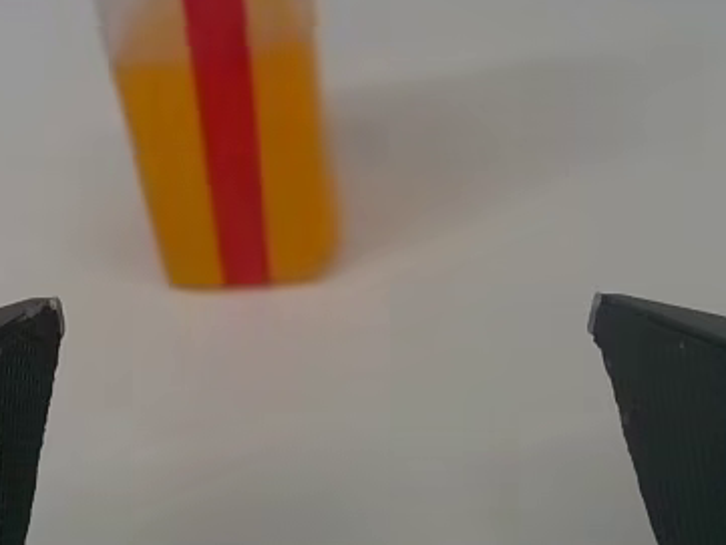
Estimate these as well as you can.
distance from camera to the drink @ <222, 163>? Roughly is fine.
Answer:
The camera is 17 cm from the drink @ <222, 163>.
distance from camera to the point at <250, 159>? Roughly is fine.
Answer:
The camera is 17 cm from the point at <250, 159>.
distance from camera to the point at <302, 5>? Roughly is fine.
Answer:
The camera is 15 cm from the point at <302, 5>.
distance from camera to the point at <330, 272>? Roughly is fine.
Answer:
The camera is 19 cm from the point at <330, 272>.
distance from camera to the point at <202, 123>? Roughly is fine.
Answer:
The camera is 16 cm from the point at <202, 123>.
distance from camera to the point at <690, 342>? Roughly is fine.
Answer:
The camera is 9 cm from the point at <690, 342>.
